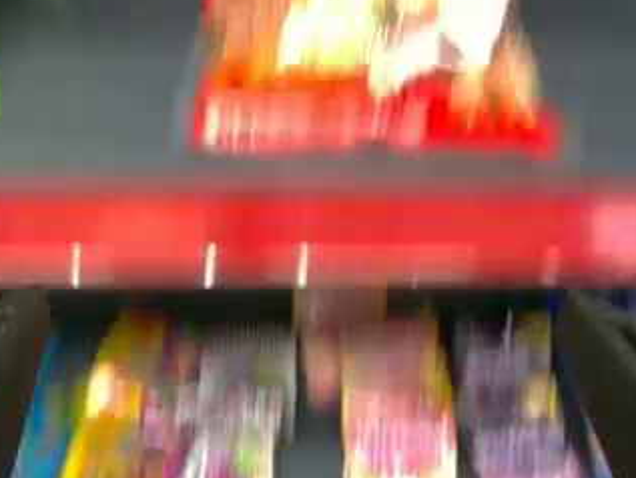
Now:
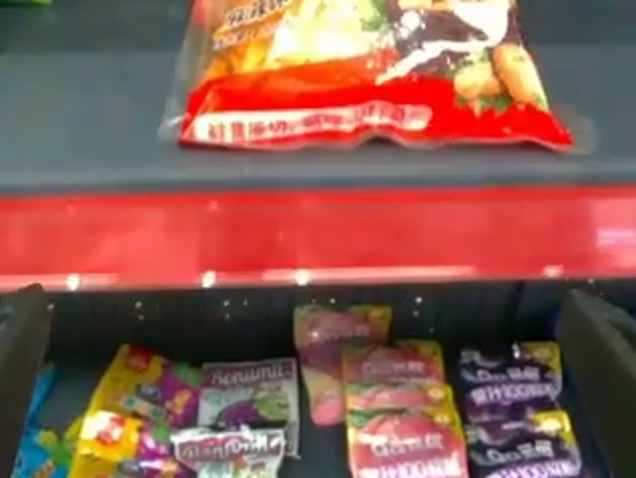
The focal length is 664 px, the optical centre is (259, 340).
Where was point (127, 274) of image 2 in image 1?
[132, 267]
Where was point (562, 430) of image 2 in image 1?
[549, 410]
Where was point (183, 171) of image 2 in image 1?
[192, 174]
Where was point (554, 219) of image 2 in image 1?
[540, 225]
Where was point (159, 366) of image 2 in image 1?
[160, 337]
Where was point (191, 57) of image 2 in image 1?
[201, 57]
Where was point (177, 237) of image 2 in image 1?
[183, 235]
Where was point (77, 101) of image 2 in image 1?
[89, 97]
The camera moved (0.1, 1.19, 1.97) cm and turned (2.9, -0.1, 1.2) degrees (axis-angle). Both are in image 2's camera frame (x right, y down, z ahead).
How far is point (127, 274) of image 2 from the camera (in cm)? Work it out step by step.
Match in image 1: (132, 267)
Lens distortion: small
With the camera's turn undone = (132, 267) rotated by (-2.9, 0.1, -1.2) degrees = (133, 304)
Shift in y = 304 − 274 = 30 px
Pixels from centre = 304 − 340 = -36 px
Depth = (focal length × move down − pixels from centre × move ahead) ÷ shift = (664 × 1.19 − (-36) × 1.97) ÷ 30 = (790.16 − (-70.92)) ÷ 30 = 861.08 ÷ 30 = 28.7 cm
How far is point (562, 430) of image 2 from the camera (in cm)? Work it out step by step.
Match in image 1: (549, 410)
Lens distortion: small
With the camera's turn undone = (549, 410) rotated by (-2.9, 0.1, -1.2) degrees = (554, 438)
Shift in x = 554 − 562 = -8 px, too small to triangulate
Estimated depth ≈ 67.0 cm
